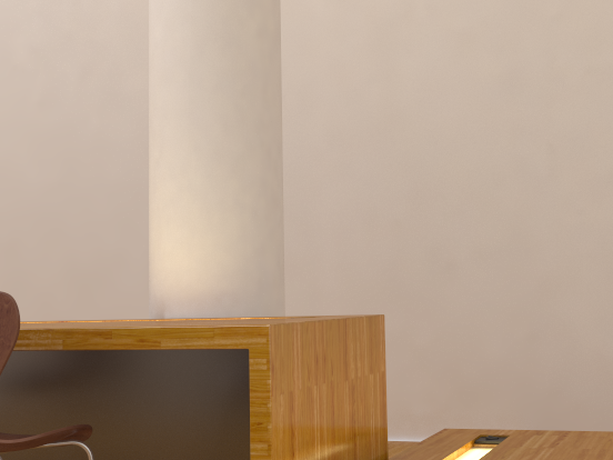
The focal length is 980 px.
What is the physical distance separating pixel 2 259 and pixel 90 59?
117 centimetres

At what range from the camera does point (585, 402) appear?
421 centimetres

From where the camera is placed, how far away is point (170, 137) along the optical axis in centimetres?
305

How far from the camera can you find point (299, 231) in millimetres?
4766

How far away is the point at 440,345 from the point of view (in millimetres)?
4468

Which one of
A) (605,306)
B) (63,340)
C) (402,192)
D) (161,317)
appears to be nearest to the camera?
(63,340)

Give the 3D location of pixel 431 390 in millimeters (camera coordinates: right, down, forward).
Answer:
(568, 727, 4472)

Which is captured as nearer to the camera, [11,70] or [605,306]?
[605,306]

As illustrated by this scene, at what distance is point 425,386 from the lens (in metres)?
4.49

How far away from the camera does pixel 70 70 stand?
209 inches

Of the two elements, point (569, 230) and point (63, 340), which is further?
point (569, 230)

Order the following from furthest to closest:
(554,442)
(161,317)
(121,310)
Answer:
(121,310) → (161,317) → (554,442)

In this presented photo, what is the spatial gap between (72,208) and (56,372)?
2292 millimetres

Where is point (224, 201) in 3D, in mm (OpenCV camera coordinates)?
(-245, -86, 3003)

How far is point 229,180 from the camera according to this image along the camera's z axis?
3.01 meters

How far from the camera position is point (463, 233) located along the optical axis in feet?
14.6

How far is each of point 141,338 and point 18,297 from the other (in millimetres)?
3428

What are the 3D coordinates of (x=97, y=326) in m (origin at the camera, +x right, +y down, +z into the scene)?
(-0.47, 0.22, 2.28)

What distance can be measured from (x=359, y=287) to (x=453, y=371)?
1.94 ft

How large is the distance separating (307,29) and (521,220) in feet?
4.65

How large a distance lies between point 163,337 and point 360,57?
9.31 feet

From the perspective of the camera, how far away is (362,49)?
15.4 ft

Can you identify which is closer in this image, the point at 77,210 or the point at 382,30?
the point at 382,30
